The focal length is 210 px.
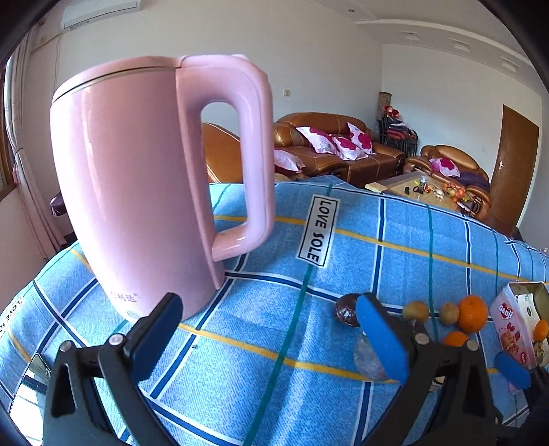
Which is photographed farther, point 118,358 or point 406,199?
point 406,199

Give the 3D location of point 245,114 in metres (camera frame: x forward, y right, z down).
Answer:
(0.120, -0.015, -0.078)

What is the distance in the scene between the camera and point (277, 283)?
20.6 cm

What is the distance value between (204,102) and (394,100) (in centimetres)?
458.0

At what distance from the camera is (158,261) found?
0.140 metres

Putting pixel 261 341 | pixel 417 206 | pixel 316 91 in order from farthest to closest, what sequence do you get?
1. pixel 316 91
2. pixel 417 206
3. pixel 261 341

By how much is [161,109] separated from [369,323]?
16.5 cm

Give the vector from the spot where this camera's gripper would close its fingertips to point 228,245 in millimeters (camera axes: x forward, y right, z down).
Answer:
(52, -35, -25)

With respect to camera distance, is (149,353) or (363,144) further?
(363,144)

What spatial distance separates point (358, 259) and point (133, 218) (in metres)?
0.219

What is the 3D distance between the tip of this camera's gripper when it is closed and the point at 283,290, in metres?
0.073

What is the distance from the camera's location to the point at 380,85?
2949 millimetres

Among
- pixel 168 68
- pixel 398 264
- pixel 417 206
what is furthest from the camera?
pixel 417 206

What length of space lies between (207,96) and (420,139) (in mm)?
4351

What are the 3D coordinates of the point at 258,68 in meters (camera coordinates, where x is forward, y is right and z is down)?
(0.104, -0.007, -0.108)

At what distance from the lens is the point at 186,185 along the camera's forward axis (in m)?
0.138

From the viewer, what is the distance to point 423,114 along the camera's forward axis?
2.607 m

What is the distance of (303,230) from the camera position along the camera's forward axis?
247 millimetres

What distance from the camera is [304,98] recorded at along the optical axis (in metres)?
2.291

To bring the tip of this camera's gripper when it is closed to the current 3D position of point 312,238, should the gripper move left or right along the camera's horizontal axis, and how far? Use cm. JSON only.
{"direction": "right", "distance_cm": 5.2}

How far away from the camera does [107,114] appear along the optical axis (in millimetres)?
75

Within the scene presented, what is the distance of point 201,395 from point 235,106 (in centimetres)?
20.4

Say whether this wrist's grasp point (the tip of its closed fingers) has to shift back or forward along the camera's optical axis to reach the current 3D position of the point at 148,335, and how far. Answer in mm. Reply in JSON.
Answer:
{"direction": "back", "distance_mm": 63}

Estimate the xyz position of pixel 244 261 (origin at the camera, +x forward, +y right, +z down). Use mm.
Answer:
(239, -28, 30)

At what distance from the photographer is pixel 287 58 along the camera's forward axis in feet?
6.080

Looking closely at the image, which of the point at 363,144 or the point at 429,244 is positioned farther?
the point at 363,144

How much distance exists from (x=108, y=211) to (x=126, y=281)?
5.8cm
